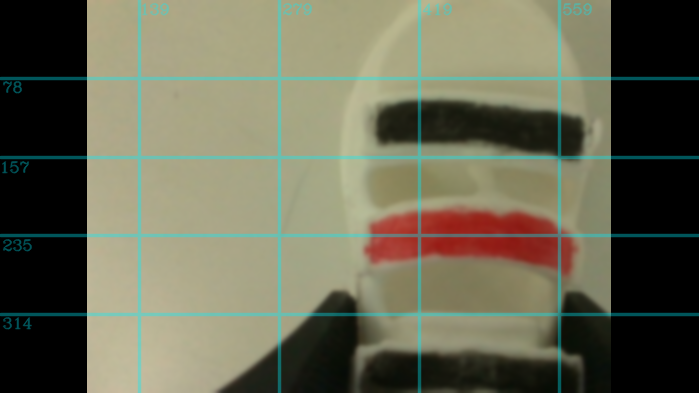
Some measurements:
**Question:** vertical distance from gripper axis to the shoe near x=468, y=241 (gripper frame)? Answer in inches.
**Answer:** 1.4 inches up

